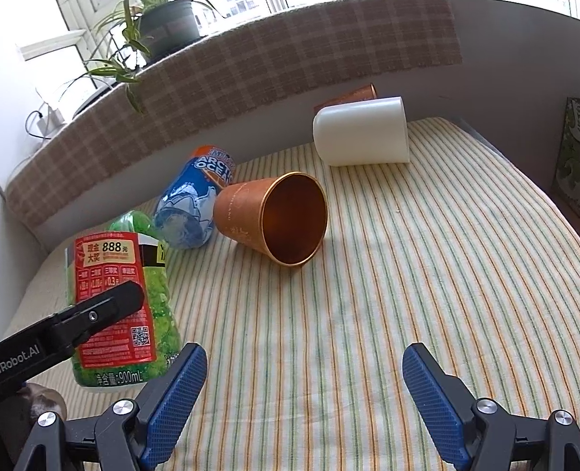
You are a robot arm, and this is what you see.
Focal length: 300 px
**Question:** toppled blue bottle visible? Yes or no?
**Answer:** yes

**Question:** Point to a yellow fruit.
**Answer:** I can't find the yellow fruit in this picture.

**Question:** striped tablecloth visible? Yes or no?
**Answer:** yes

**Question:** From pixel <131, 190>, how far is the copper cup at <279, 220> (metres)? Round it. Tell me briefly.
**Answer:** That's roughly 0.36 m.

